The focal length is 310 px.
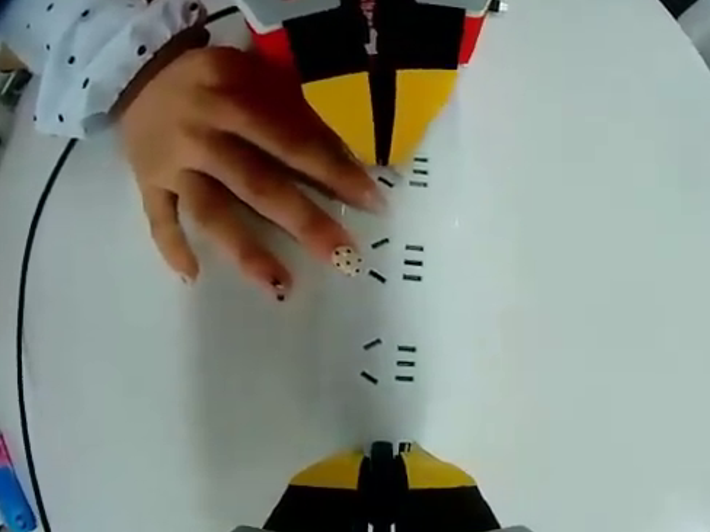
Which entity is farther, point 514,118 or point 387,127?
point 514,118

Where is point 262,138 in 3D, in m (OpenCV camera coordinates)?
(-0.038, -0.052, 0.114)

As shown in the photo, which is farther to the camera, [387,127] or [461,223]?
[461,223]

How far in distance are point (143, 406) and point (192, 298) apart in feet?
0.226

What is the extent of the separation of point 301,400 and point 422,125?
0.119 metres

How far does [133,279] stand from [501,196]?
18.8cm

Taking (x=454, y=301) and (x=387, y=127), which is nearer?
(x=387, y=127)

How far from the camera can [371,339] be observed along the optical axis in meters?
0.122

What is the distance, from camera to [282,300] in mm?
125

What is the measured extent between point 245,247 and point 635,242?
0.680 feet

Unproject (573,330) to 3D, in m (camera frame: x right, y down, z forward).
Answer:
(0.106, 0.029, 0.119)

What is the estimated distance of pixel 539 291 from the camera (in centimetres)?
12.2

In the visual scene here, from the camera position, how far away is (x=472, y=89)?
0.452ft

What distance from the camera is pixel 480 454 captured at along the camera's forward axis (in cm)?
11.3

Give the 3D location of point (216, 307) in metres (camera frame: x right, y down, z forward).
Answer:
(-0.063, 0.017, 0.127)

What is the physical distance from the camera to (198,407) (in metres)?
0.122

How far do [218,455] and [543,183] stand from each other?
0.687 feet

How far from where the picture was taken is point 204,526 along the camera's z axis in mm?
112

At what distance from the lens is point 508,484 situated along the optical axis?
0.110 meters

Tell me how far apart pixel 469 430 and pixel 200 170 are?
165 millimetres

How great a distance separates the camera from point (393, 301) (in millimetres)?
124
